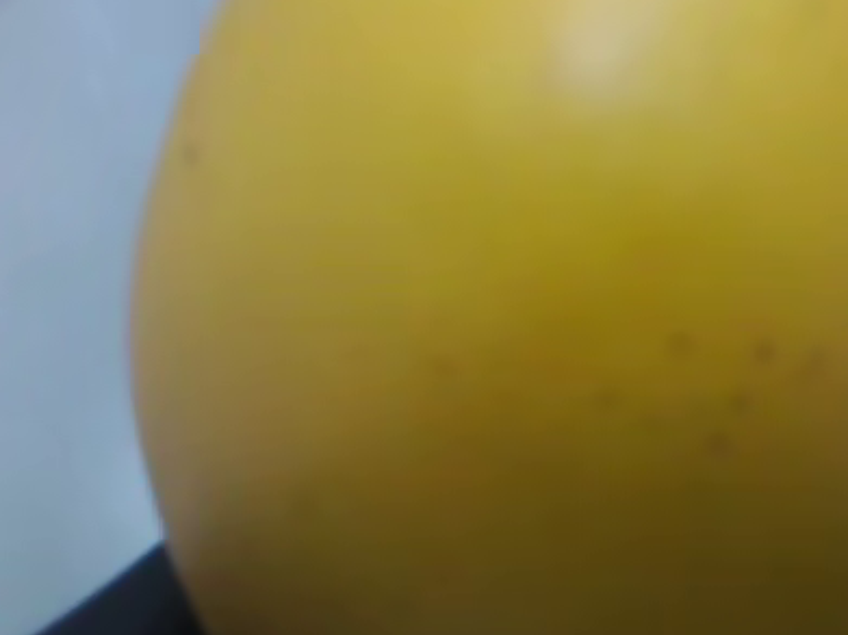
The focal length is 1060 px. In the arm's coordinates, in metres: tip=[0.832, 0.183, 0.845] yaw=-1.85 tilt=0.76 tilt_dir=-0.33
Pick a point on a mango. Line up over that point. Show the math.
Mango: at (567, 297)
Where the gripper would land: (570, 572)
Error right in the picture ~ -0.006 m
Error up in the picture ~ 0.009 m
Picture right, in the arm's axes = (cos(yaw), sin(yaw)) = (cos(-1.85), sin(-1.85)) = (-0.276, -0.961)
Picture up, in the arm's axes = (-sin(yaw), cos(yaw)) = (0.961, -0.276)
Move = error right * picture right + error up * picture up = -0.006 * (-0.276, -0.961) + 0.009 * (0.961, -0.276) = (0.010, 0.003) m
New position = tip + move = (0.832, 0.183) + (0.010, 0.003) = (0.842, 0.186) m
Length of the move = sqrt(0.010**2 + 0.003**2) = 0.010 m
Lined up already (within 0.02 m)? 0.010 < 0.02, so yes
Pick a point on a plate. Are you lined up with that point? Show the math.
Plate: at (7, 319)
Where the gripper would land: (570, 572)
Error right in the picture ~ -0.080 m
Error up in the picture ~ 0.036 m
Picture right, in the arm's axes = (cos(yaw), sin(yaw)) = (cos(-1.85), sin(-1.85)) = (-0.276, -0.961)
Picture up, in the arm's axes = (-sin(yaw), cos(yaw)) = (0.961, -0.276)
Move = error right * picture right + error up * picture up = -0.080 * (-0.276, -0.961) + 0.036 * (0.961, -0.276) = (0.057, 0.067) m
New position = tip + move = (0.832, 0.183) + (0.057, 0.067) = (0.889, 0.250) m
Length of the move = sqrt(0.057**2 + 0.067**2) = 0.088 m
Lined up (within 0.02 m)? 0.088 >= 0.02, so no
